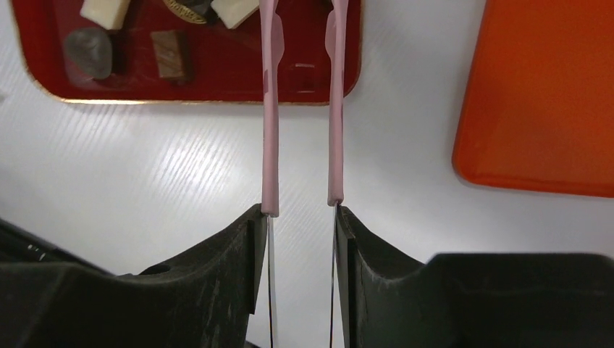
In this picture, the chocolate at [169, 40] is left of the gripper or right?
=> left
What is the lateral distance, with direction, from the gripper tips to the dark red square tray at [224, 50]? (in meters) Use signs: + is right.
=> -0.062
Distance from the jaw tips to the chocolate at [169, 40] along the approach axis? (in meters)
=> 0.133
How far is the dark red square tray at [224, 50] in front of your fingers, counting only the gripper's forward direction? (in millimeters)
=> 142
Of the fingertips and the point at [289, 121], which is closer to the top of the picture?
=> the point at [289, 121]
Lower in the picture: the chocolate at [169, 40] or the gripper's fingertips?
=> the gripper's fingertips
